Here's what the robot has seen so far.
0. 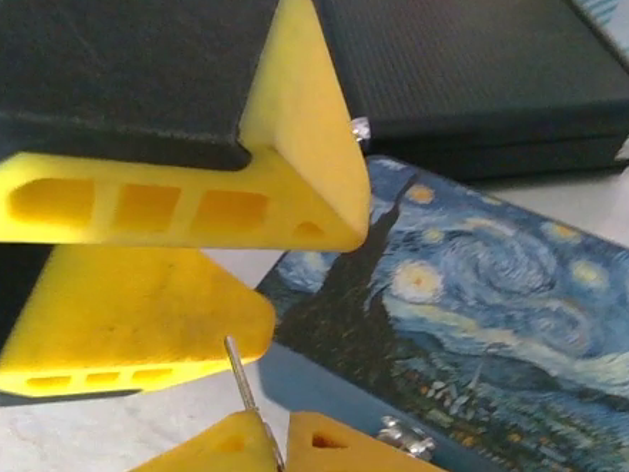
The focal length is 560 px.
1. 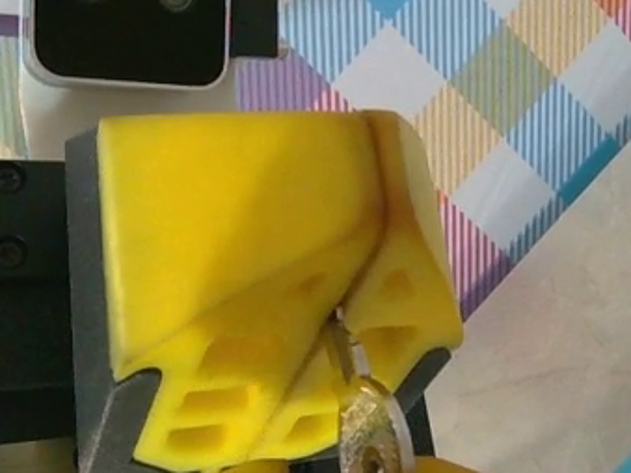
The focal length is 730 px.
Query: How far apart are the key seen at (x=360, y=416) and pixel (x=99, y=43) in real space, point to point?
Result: 10.5 cm
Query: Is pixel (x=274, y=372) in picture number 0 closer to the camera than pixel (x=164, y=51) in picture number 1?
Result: nope
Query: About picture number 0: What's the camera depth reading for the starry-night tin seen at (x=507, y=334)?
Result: 23.8 cm
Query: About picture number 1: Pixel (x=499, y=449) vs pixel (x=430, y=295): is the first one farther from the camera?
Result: yep
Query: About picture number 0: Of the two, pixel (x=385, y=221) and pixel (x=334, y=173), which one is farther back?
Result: pixel (x=385, y=221)
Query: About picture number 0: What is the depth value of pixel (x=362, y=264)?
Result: 26.1 cm
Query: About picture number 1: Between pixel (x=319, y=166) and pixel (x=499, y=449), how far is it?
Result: 50.7 cm
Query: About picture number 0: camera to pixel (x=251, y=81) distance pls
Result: 6.8 cm
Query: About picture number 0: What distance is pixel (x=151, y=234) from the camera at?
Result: 7.3 cm
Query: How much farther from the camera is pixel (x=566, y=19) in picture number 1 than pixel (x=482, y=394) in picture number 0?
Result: 54.6 cm
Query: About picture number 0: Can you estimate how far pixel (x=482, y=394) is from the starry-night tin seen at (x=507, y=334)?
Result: 3.0 cm
